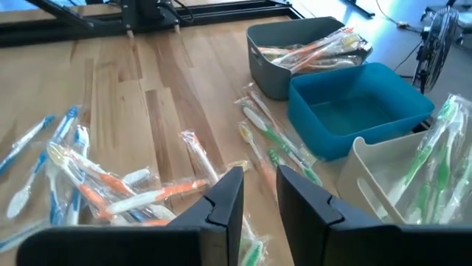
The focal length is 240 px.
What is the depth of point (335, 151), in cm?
32.0
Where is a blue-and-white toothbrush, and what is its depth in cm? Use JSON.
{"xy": [20, 144], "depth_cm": 32.3}
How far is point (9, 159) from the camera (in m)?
0.31
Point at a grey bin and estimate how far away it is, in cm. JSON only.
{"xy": [299, 32], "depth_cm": 48.0}
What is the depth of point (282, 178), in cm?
9.2
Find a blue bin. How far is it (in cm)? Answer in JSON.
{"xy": [351, 103], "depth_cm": 43.0}
